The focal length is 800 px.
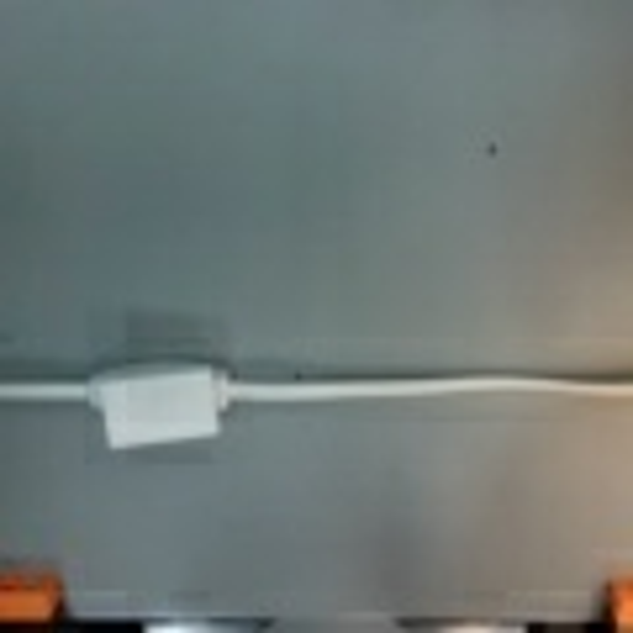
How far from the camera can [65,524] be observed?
0.374 metres

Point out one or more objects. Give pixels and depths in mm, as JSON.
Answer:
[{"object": "block", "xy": [155, 403], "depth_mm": 322}]

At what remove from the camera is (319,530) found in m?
0.373

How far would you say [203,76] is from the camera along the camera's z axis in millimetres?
298

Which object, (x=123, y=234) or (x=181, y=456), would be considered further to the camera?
(x=181, y=456)

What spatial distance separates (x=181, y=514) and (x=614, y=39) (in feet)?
0.879

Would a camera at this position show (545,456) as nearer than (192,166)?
No

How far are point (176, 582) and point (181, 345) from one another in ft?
0.407

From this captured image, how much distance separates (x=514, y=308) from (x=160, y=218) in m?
0.148

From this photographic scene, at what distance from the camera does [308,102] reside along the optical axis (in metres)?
0.301

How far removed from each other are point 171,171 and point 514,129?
0.132m

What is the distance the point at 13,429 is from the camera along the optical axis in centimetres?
35.8

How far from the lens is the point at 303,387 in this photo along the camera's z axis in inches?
13.15

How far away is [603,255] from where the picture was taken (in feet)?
1.059

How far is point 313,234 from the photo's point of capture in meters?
0.320

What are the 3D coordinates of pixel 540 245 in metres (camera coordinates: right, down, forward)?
(0.079, -0.039, 0.321)

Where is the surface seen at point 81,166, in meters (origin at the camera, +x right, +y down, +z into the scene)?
(-0.101, -0.068, 0.311)
